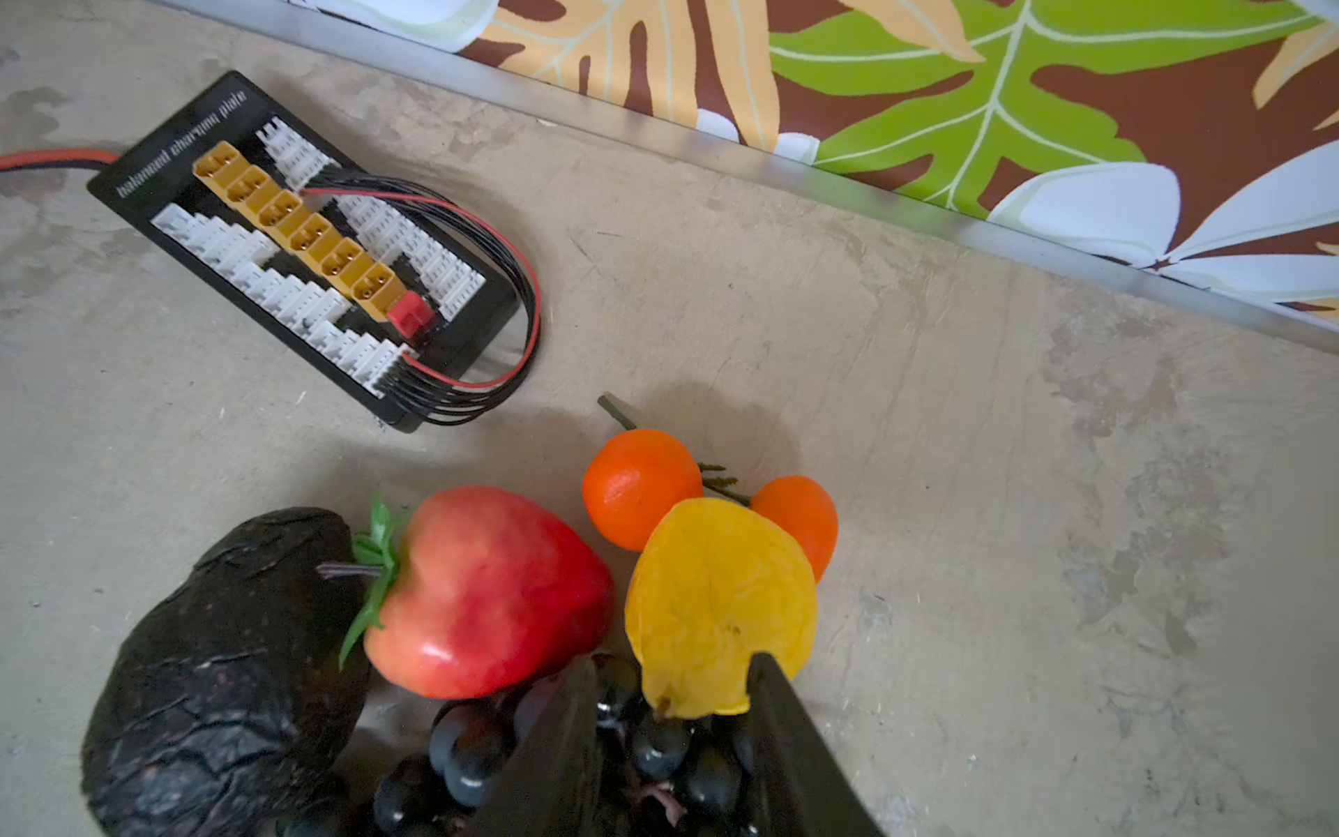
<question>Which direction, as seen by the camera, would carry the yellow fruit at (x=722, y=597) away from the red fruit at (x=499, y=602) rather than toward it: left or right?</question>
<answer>right</answer>
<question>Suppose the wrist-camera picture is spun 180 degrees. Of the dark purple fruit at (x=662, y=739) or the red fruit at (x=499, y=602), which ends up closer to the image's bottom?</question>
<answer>the red fruit</answer>
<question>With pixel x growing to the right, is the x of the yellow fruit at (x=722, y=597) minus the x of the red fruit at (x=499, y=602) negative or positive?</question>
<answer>positive</answer>
